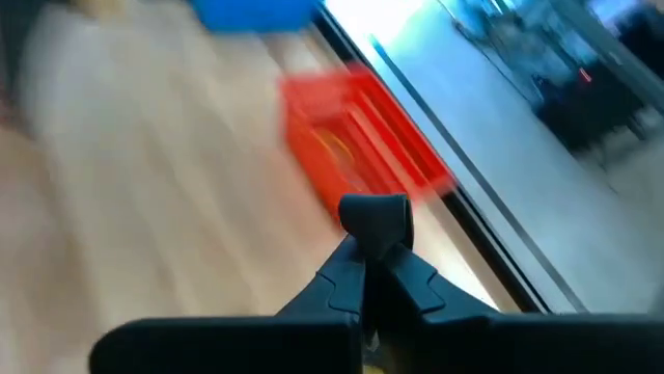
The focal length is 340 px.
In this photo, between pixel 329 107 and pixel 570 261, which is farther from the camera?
pixel 570 261

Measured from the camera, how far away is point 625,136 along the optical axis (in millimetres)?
2472

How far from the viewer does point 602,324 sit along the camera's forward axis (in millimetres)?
35

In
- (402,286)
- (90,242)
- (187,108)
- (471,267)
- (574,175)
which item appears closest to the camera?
(402,286)

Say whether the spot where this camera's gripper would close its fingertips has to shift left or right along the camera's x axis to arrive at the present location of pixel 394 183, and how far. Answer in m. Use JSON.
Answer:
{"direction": "right", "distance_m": 0.048}

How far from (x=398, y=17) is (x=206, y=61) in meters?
2.550

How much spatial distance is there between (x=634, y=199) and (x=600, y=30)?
4.170 ft

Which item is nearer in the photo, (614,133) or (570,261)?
(570,261)

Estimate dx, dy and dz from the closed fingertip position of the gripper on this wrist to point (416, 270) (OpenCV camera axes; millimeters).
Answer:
(7, 0, -34)

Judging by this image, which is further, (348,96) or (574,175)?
(574,175)

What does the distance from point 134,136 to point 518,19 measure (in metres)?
3.449

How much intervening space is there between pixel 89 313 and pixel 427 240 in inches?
11.03

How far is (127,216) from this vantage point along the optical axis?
0.803 feet

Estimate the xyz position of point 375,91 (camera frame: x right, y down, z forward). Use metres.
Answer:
(0.038, -0.102, 0.354)

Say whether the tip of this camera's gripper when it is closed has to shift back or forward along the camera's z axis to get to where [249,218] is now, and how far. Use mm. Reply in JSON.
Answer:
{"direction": "forward", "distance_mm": 172}

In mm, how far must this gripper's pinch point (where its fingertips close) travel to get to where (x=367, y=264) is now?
26

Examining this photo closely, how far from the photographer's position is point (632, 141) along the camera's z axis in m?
2.489

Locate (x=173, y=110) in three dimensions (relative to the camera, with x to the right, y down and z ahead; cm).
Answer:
(-15.2, -7.1, 30.7)

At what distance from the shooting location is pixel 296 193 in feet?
1.020

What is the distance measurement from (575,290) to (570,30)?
2.052 metres

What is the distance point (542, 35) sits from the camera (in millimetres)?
2776

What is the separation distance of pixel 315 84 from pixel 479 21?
3319mm

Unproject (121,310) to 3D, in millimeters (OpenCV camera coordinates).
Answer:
(-140, 78, 214)

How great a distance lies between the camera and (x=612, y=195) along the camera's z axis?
7.819ft

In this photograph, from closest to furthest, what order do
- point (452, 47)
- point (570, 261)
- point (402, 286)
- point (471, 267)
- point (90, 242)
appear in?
point (402, 286), point (90, 242), point (471, 267), point (570, 261), point (452, 47)

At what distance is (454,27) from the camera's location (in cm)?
283.6

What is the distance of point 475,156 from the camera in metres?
2.006
